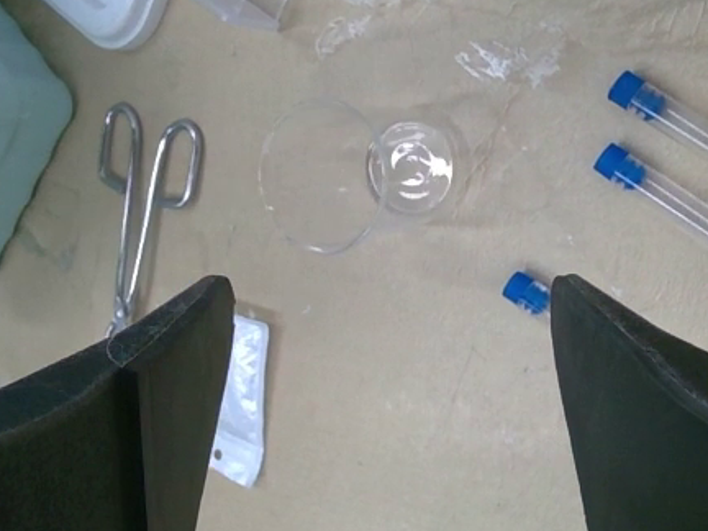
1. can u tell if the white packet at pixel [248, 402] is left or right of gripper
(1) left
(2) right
1
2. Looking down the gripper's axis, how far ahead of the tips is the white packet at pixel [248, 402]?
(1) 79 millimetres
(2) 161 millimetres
1
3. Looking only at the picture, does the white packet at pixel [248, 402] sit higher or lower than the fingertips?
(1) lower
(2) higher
1
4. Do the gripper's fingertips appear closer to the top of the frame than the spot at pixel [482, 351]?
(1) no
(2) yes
2
